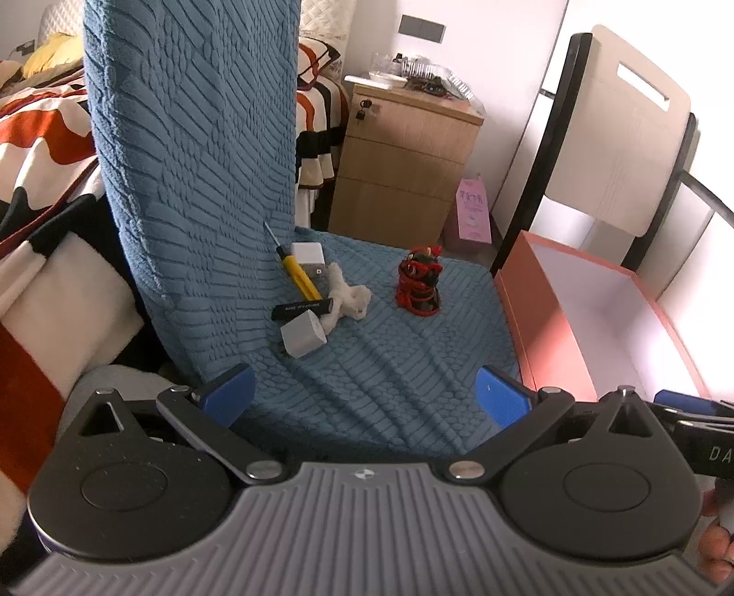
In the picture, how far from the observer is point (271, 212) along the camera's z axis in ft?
1.606

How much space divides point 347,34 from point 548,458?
1.397m

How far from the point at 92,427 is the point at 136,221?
0.528 feet

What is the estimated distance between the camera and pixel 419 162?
1048mm

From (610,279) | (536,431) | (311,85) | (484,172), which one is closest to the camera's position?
(536,431)

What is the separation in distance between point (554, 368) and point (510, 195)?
1242 millimetres

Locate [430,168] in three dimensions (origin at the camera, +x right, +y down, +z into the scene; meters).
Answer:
(0.210, -0.385, 1.058)

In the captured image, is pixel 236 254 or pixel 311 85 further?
pixel 311 85

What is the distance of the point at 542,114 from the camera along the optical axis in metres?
1.156

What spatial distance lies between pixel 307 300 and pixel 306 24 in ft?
3.720

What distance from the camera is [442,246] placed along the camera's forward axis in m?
1.394

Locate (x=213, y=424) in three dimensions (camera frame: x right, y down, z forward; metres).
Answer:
(-0.038, 0.034, 0.075)

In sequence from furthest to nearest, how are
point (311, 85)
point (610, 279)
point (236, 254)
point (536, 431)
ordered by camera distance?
point (311, 85), point (610, 279), point (236, 254), point (536, 431)

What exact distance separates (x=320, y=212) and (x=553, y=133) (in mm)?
938

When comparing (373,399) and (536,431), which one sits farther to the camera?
(373,399)

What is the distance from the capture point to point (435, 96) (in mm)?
1010

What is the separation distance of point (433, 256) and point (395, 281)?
0.094 metres

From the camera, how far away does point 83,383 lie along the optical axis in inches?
7.43

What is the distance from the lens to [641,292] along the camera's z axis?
51.2 centimetres

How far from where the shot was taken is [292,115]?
1.451ft

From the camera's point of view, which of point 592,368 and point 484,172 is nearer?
point 592,368

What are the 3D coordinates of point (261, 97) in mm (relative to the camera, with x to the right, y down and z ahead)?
(-121, -219, 341)

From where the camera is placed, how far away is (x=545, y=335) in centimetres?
40.0
